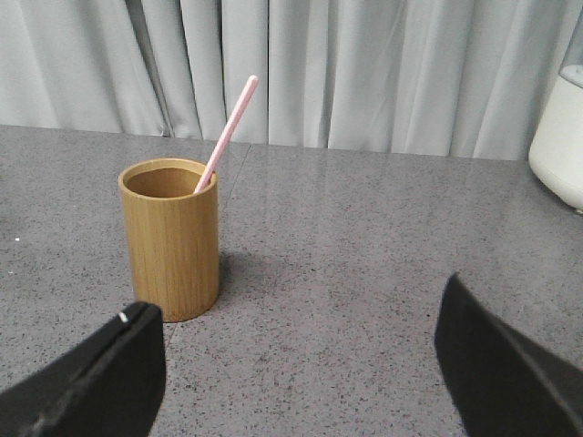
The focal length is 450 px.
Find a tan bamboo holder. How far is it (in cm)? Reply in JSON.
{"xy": [170, 222], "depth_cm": 36.6}
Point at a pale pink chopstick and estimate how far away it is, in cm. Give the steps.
Position in the image: (251, 82)
Edges: (197, 192), (255, 75)
Size in the image = √((255 − 197)² + (192 − 75)²) = 131 px
Real size ≈ 11.1 cm
Distance = focal length × real size ÷ size in the image = 450 × 11.1 ÷ 131 = 38.1 cm
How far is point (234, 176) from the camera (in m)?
0.69
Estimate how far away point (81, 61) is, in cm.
76.3
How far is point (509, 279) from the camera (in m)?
0.50
